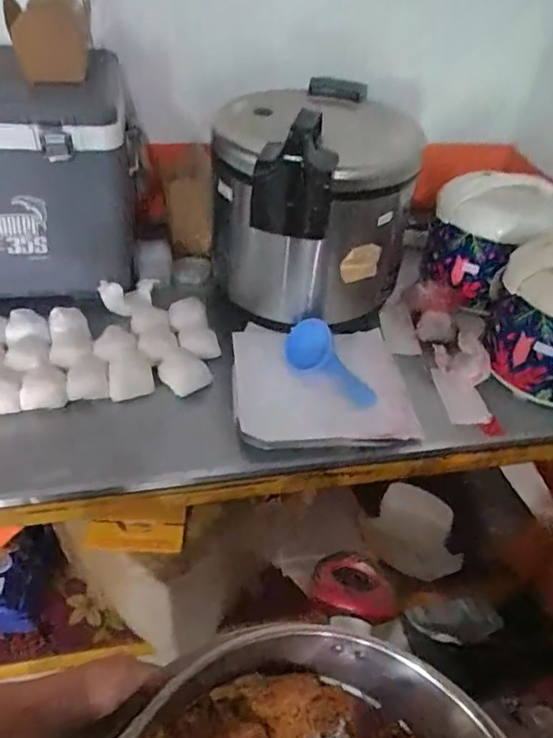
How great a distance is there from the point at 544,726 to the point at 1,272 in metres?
1.418

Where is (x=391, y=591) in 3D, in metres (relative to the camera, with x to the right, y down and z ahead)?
(0.298, 0.576, 1.446)

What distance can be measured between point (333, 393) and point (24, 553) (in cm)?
74.9

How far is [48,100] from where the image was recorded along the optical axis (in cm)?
87.9

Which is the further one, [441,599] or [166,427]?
[441,599]

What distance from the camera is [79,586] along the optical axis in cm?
120.9

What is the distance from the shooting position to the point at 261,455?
0.855 metres

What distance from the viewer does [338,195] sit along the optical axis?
34.95 inches

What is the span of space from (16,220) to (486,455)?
89.3 centimetres

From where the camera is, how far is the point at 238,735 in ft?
1.377

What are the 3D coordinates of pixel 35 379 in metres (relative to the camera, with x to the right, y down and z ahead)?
(-0.393, 0.017, 0.907)

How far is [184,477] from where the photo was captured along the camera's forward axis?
0.833 meters

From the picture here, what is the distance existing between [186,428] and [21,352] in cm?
32.5

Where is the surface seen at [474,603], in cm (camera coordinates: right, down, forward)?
(48.9, 57.9, 137.9)

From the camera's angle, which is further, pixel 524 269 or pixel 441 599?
pixel 441 599

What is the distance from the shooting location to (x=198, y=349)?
102.4 centimetres

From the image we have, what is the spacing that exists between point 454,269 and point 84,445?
760 mm

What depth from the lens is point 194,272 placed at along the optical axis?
118.0 cm

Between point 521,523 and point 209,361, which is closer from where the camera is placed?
point 209,361

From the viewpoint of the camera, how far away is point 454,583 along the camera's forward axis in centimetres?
140.5

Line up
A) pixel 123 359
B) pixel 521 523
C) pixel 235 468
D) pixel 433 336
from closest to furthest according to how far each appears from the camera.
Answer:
pixel 235 468 → pixel 123 359 → pixel 433 336 → pixel 521 523

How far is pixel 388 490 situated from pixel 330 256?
72.9 cm

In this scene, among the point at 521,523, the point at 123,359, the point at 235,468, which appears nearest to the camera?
the point at 235,468
